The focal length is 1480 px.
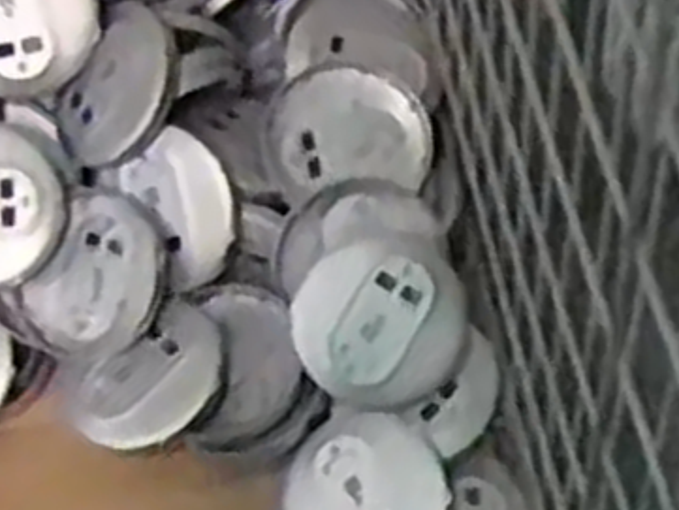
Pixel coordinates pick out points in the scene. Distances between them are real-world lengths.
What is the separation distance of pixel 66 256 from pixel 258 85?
0.691 ft

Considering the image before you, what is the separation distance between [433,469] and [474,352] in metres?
0.10

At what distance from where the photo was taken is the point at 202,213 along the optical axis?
1105 mm

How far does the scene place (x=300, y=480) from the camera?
3.556ft

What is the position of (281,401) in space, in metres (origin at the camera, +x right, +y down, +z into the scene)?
(-0.043, 0.109, 1.090)

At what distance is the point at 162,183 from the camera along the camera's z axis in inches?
43.52

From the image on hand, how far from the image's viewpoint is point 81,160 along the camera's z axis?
1.10 m

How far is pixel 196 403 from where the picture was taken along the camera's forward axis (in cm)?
109.6

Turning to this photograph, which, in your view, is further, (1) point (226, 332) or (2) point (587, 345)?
(1) point (226, 332)

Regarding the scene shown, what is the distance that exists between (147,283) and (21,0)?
8.81 inches

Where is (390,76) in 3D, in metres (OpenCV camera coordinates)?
(0.040, -0.138, 1.148)

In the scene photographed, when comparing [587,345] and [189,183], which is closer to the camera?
[587,345]

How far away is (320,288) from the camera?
1080mm

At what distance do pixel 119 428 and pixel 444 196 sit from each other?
311 millimetres

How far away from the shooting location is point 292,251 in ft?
3.54

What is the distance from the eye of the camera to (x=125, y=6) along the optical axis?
1.10 metres

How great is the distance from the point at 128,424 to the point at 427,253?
0.838ft

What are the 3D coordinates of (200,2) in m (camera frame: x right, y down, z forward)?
(-0.110, -0.200, 1.187)

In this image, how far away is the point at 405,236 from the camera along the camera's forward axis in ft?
3.48

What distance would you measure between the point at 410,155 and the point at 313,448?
0.778ft
